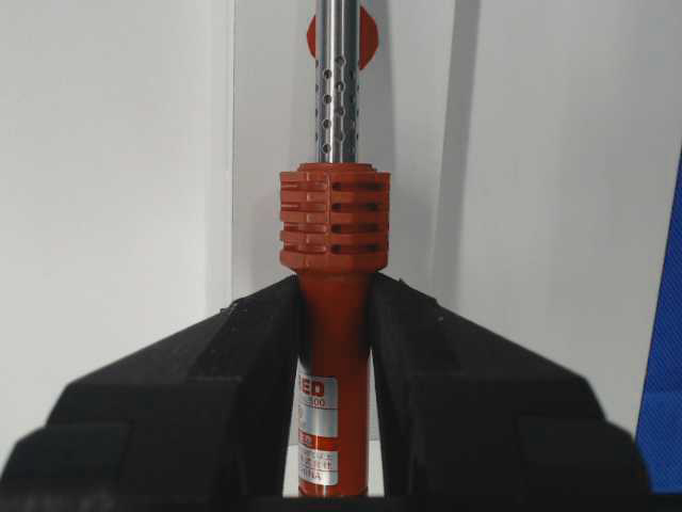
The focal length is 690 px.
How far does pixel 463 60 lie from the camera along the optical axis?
19.3 centimetres

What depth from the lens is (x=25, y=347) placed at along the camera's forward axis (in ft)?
0.635

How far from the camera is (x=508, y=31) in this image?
19.4 cm

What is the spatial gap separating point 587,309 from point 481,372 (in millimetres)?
150

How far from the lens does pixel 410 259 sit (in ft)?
0.645

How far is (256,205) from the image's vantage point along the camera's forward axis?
0.183 metres

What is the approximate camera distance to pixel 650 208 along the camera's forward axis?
21.6cm

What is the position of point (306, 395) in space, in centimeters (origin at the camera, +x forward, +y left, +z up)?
(15.5, 0.7, -2.9)

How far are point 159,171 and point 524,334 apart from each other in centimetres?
12.2

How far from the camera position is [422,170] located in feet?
0.628

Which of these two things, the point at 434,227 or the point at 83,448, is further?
the point at 434,227

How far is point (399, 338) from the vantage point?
0.105 meters

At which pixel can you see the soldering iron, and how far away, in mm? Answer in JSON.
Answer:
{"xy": [333, 228], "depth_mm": 148}

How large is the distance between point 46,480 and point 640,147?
0.640ft

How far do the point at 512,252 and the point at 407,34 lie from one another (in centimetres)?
7.3

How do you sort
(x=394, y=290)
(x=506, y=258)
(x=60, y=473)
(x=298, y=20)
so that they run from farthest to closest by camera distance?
(x=506, y=258) > (x=298, y=20) > (x=394, y=290) > (x=60, y=473)

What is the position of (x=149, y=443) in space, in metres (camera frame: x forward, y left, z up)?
(0.072, 0.019, -0.018)

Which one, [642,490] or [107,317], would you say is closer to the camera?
[642,490]
